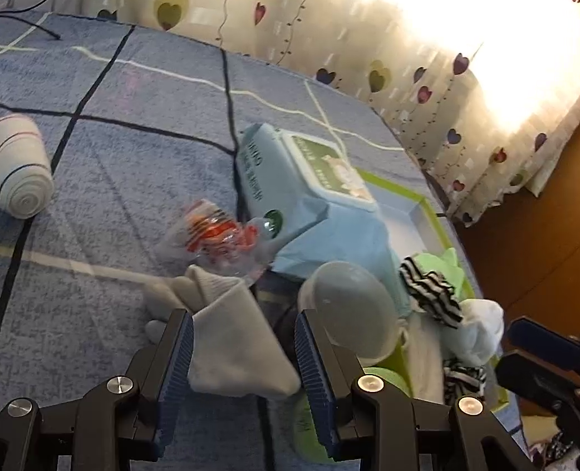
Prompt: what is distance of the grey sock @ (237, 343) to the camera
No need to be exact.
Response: 162 mm

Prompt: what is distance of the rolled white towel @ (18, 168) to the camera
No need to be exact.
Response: 156 mm

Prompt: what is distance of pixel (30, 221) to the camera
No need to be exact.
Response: 184 mm

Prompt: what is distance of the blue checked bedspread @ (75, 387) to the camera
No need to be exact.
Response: 144 mm

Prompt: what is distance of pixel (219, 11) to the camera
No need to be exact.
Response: 490 mm

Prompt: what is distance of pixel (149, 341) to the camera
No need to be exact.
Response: 184 mm

